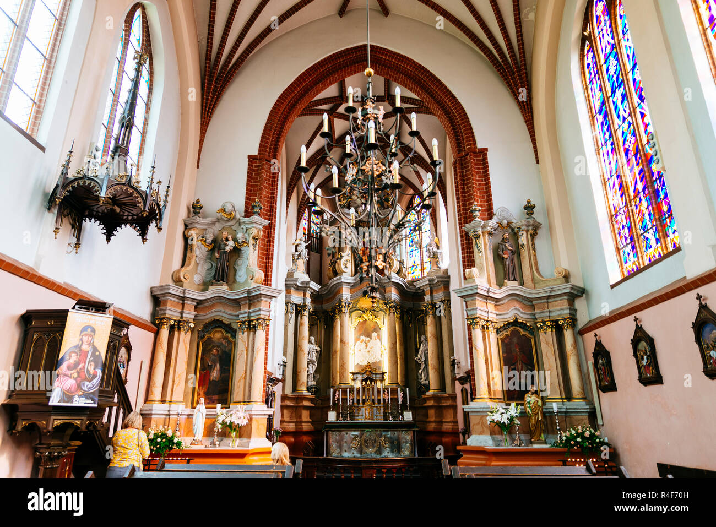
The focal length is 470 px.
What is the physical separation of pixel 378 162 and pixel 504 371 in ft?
18.9

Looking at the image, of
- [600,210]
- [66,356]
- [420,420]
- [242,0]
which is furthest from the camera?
[420,420]

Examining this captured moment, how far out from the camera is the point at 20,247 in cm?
611

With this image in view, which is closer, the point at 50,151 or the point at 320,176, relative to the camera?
the point at 50,151

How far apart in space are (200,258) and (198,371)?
267cm

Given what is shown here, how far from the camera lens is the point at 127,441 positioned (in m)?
5.33

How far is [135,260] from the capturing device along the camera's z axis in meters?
9.55

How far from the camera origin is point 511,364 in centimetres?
1039

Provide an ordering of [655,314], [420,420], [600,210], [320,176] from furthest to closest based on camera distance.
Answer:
1. [320,176]
2. [420,420]
3. [600,210]
4. [655,314]

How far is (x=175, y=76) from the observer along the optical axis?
11.5 m

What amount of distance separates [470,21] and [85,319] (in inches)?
453

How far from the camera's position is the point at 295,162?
17.1 m

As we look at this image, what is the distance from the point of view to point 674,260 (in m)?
6.88

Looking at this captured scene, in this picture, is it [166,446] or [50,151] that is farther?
[166,446]

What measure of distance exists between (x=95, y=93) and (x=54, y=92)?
39.5 inches

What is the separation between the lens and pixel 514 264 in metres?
11.1

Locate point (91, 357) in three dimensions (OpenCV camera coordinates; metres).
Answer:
(-3.37, 1.19, 5.99)

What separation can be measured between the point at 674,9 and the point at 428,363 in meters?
11.8

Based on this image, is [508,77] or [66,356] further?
[508,77]

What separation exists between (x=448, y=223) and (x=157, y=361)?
10.4 meters

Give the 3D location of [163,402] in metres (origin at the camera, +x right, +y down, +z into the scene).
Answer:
(-4.07, 2.90, 9.92)

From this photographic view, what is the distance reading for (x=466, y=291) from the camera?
10.5 metres

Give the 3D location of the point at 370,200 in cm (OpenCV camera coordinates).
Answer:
(19, -94, 710)
